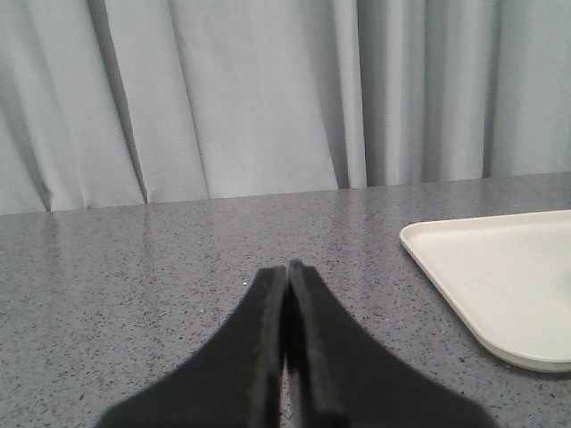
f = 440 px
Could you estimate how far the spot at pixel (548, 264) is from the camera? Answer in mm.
Approximately 364 millimeters
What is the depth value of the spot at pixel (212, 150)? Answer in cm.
Approximately 62.7 centimeters
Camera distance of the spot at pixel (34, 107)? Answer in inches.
Approximately 23.4 inches
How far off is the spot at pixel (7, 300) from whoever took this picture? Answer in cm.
Approximately 37.9 centimeters
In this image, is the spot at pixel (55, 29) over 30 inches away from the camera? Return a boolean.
False
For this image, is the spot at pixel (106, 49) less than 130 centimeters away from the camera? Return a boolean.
True
